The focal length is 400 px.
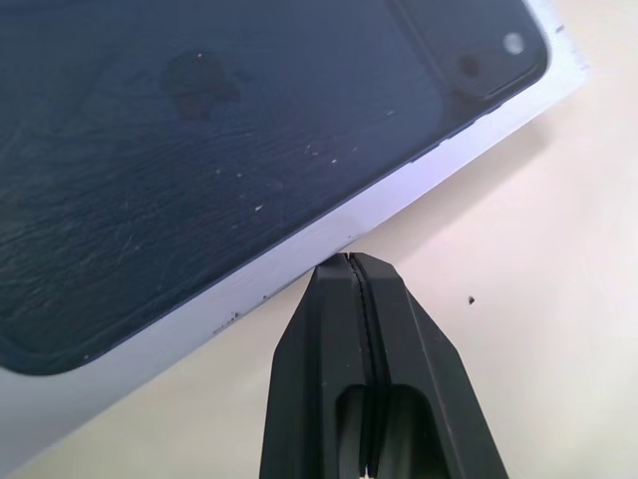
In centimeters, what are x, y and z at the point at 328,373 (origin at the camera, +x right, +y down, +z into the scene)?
(0.2, 2.0, 6.0)

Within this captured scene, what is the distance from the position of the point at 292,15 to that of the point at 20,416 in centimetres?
10.8

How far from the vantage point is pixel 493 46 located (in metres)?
0.115

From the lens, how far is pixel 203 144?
0.090 meters

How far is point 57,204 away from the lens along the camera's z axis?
0.079 m

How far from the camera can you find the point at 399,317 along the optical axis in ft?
0.231

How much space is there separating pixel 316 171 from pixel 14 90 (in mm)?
66

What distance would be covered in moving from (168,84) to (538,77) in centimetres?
10.6

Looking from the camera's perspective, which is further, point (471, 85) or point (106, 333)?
point (471, 85)

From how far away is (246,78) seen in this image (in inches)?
3.76

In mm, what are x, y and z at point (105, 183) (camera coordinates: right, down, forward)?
(-44, -12, 82)

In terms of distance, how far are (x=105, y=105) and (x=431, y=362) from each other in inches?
3.33

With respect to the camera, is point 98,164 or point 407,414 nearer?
point 407,414

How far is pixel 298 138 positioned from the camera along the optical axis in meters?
0.096

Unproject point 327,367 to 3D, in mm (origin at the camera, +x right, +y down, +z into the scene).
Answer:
(2, 20, 61)

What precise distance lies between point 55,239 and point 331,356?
6.0cm

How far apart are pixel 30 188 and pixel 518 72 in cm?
13.0

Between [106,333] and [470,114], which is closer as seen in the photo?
[106,333]

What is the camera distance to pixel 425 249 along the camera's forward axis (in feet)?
0.444

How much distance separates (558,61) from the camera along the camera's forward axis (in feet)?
0.401

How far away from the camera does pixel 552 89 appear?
0.393 feet
